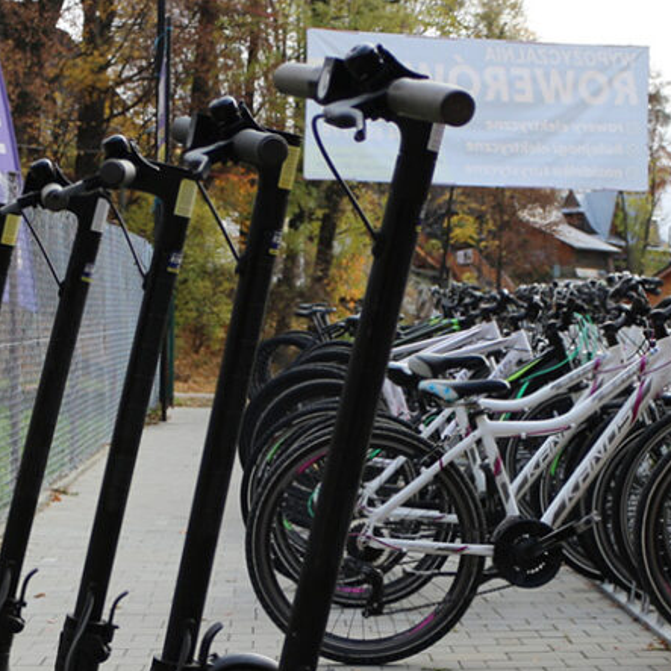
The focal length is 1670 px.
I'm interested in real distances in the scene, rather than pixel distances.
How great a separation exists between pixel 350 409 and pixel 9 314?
8.61 meters

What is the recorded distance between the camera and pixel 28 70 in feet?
91.8

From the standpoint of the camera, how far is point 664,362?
278 inches

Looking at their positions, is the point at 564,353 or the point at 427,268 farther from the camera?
the point at 427,268

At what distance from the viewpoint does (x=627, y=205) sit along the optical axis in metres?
76.6

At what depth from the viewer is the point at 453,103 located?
7.87 feet

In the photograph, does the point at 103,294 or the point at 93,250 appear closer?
the point at 93,250

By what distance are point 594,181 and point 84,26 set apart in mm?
18292

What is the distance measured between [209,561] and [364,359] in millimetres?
663

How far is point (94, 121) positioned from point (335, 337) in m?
19.7

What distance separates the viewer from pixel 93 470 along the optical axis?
15.6 m

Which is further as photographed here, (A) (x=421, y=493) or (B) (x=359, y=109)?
(A) (x=421, y=493)

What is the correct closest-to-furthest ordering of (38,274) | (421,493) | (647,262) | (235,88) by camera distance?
(421,493), (38,274), (235,88), (647,262)

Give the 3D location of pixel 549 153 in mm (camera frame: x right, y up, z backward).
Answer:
(1834, 1553, -14414)

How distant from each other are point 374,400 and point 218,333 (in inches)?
1453

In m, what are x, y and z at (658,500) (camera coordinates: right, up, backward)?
(1.28, -0.65, -6.55)

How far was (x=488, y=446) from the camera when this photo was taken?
7.08 meters

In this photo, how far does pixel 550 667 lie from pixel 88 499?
653 centimetres

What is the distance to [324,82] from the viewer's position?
8.58 ft

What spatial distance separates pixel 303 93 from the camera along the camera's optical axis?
9.07 ft

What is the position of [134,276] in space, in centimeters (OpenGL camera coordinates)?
(-247, 71, -2090)

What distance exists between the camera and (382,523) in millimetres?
6738

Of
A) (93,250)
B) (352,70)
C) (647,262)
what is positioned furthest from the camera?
(647,262)
